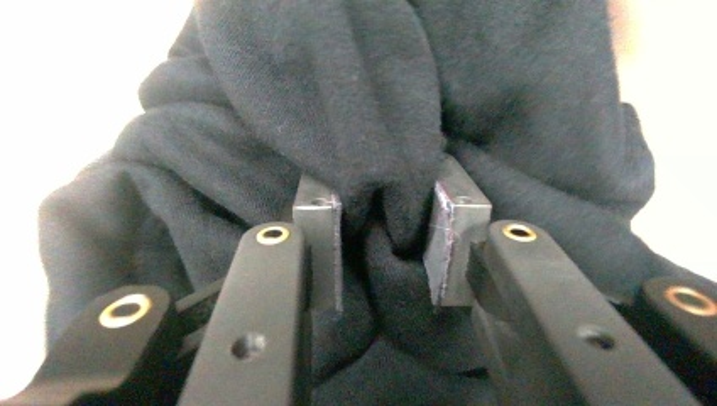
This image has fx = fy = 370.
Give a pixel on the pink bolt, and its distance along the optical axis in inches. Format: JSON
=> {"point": null, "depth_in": null}
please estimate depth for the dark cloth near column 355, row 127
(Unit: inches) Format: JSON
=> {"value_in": 3.6}
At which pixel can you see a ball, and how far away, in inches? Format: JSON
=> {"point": null, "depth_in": null}
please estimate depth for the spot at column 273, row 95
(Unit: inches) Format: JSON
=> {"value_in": 3.8}
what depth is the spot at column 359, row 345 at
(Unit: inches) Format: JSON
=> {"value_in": 4.0}
